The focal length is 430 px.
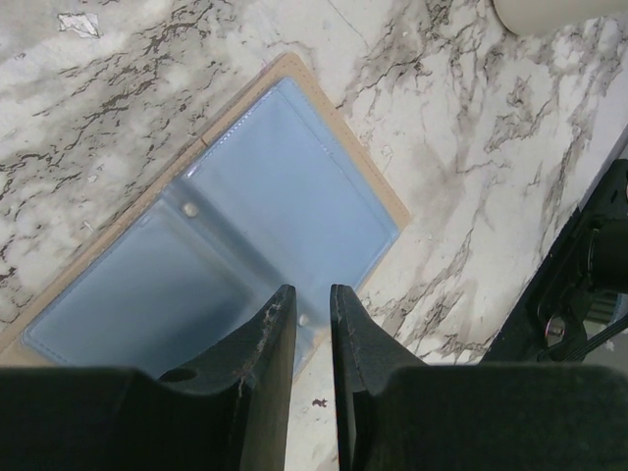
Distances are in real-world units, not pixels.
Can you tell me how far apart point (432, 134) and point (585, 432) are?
22.7 cm

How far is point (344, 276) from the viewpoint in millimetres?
206

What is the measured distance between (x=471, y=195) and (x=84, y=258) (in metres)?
0.21

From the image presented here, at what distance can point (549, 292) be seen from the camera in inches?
12.44

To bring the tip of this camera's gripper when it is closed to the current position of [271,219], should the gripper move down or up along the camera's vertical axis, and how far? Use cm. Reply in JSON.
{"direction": "up", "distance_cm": 2.7}

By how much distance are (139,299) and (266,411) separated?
0.290 feet

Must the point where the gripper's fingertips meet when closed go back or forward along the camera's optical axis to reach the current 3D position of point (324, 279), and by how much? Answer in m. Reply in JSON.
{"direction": "forward", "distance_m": 0.052}

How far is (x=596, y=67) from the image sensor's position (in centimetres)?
34.9

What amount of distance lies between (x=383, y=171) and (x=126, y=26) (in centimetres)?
13.0

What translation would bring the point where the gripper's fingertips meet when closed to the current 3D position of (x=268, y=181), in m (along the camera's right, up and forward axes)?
(-0.019, 0.043, 0.027)

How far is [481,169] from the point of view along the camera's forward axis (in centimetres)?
26.9

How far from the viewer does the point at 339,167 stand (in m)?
0.19

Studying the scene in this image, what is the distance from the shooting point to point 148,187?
6.14 inches

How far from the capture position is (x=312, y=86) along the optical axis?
0.19m

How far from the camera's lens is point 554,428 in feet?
0.10

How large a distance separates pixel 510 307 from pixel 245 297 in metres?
0.21

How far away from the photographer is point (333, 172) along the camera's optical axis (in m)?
0.19

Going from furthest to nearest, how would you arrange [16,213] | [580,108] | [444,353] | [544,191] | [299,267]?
[580,108]
[544,191]
[444,353]
[299,267]
[16,213]

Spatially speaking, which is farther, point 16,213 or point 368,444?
point 16,213

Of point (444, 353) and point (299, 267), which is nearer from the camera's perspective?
point (299, 267)

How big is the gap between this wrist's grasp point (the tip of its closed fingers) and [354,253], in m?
0.06

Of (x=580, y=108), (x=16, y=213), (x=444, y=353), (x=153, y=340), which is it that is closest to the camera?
(x=16, y=213)

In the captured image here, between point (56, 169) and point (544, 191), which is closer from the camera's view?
point (56, 169)

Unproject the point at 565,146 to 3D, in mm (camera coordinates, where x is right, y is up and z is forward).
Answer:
(202, 71, 329)

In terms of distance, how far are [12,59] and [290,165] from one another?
3.82 inches

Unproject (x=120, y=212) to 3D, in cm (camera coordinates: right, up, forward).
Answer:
(-6.8, 0.8, 15.3)

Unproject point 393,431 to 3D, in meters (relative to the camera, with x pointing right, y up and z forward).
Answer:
(0.008, -0.019, 0.040)
